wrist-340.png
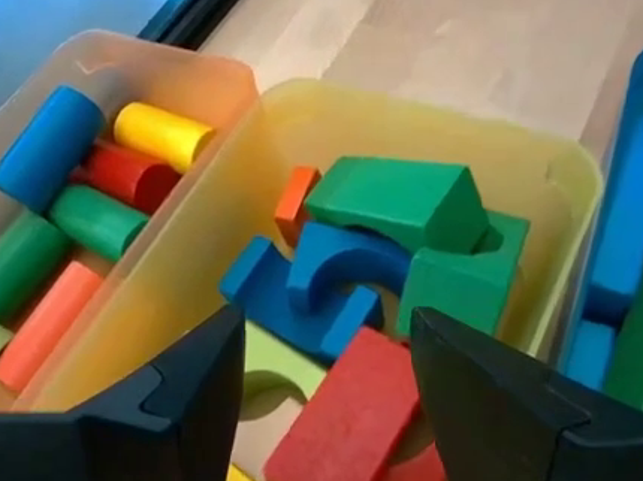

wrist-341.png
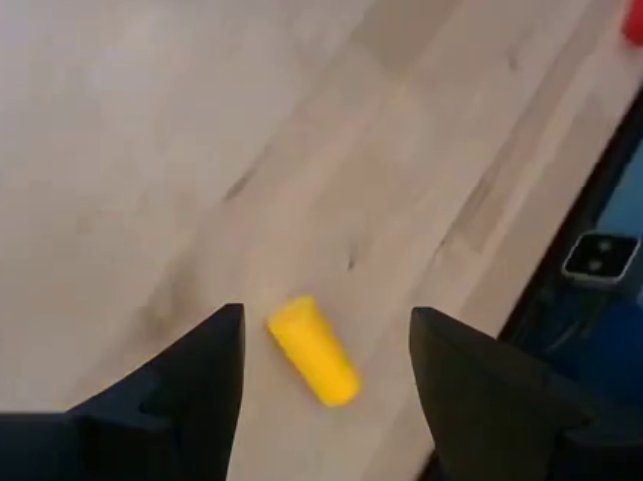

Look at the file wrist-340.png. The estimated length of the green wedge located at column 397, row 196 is 6.8 cm.
